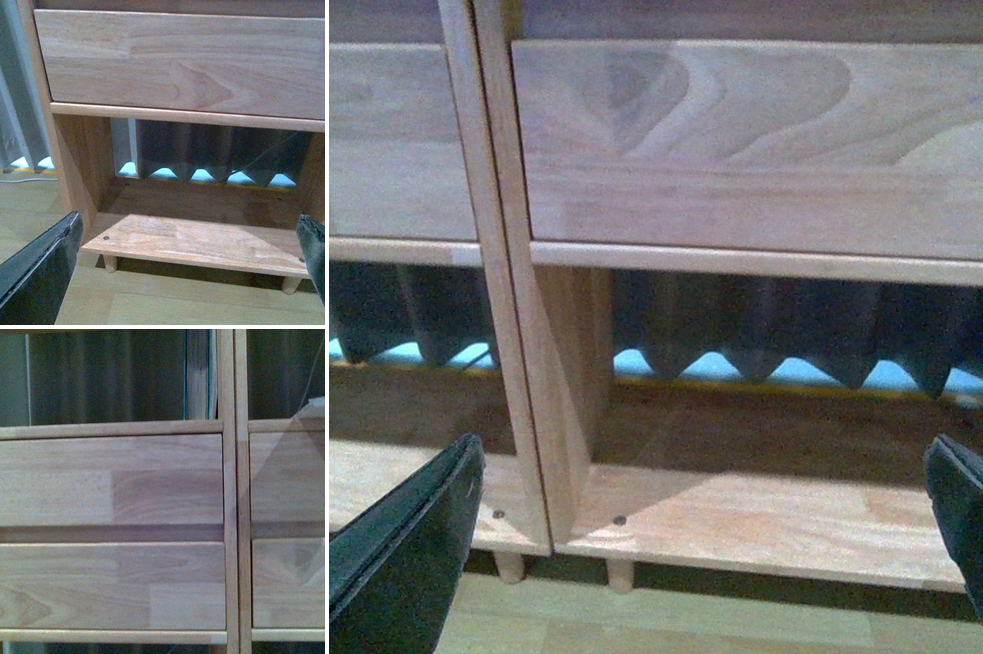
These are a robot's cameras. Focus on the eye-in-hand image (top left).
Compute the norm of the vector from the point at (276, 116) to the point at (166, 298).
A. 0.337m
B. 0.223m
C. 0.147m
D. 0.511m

D

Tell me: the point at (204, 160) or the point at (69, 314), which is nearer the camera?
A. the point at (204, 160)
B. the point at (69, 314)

B

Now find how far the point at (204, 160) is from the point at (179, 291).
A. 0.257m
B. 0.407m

B

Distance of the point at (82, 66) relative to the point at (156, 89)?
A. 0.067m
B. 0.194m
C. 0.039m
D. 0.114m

D

